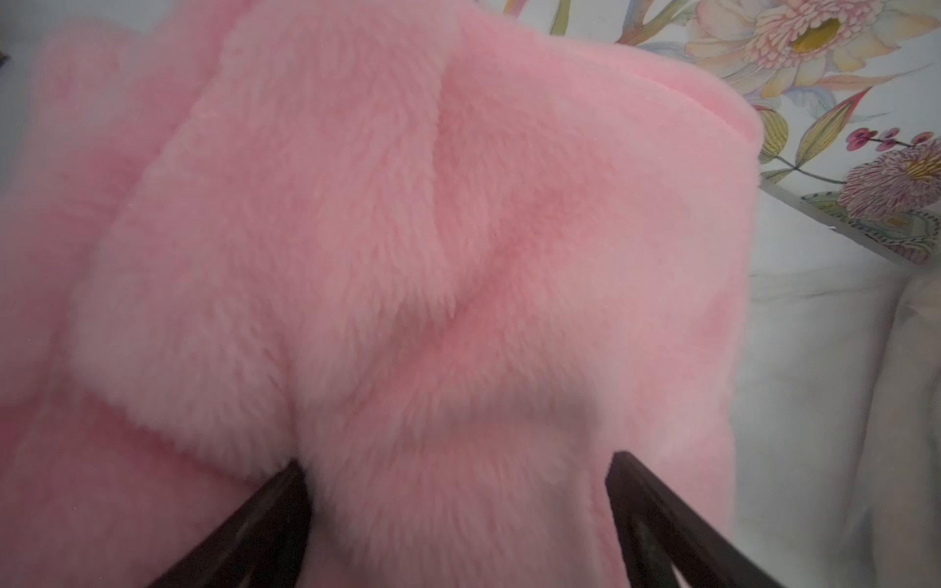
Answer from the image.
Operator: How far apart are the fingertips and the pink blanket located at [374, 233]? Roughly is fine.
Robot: ~68 mm.
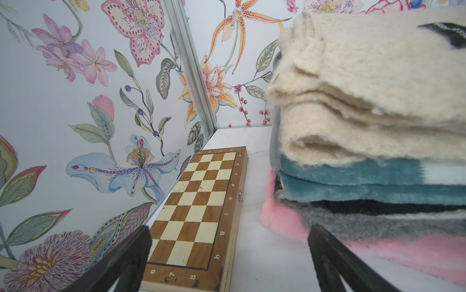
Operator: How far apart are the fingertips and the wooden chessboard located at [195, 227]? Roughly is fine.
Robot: ~143 mm.
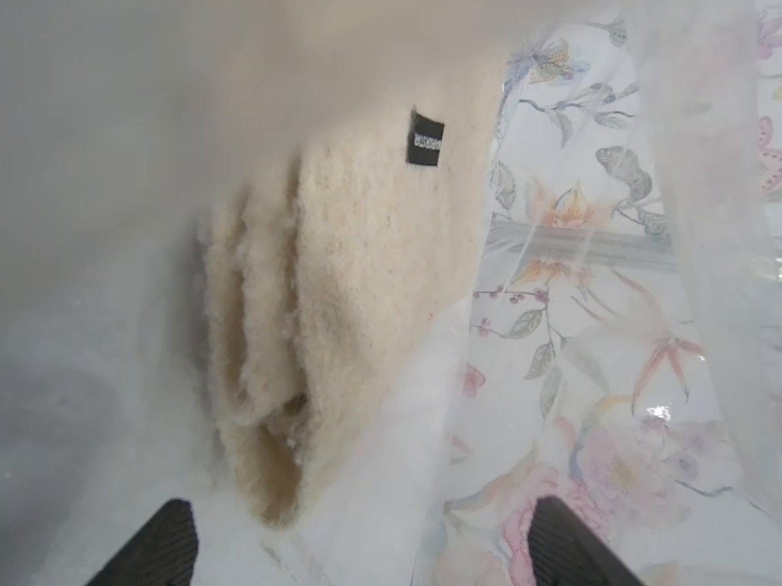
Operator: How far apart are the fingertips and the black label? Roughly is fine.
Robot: ~152 mm.
